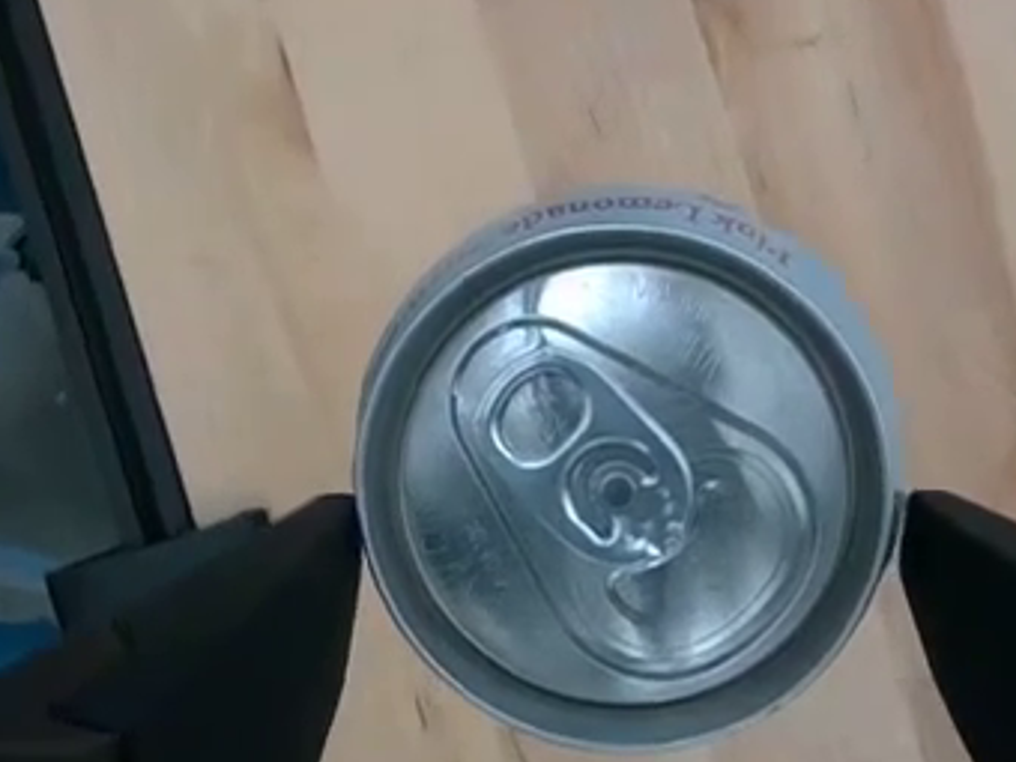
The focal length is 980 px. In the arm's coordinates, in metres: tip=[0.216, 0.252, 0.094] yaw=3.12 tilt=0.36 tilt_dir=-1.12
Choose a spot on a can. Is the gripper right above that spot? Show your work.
Can: at (629, 482)
Where the gripper would land: (644, 528)
Error right in the image ≈ 0.000 m
Error up in the image ≈ 0.007 m
Image right, in the arm's axes = (cos(yaw), sin(yaw)) = (cos(3.12), sin(3.12)) = (-1.000, 0.022)
Image up, in the arm's axes = (-sin(yaw), cos(yaw)) = (-0.022, -1.000)
Move = error right * image right + error up * image up = 0.000 * (-1.000, 0.022) + 0.007 * (-0.022, -1.000) = (0.000, -0.007) m
Target = tip + move = (0.216, 0.252) + (0.000, -0.007) = (0.216, 0.245) m
Length of the move = sqrt(0.000^2 + (-0.007)^2) = 0.007 m
Lined up (within 0.02 m)? 0.007 < 0.02, so yes
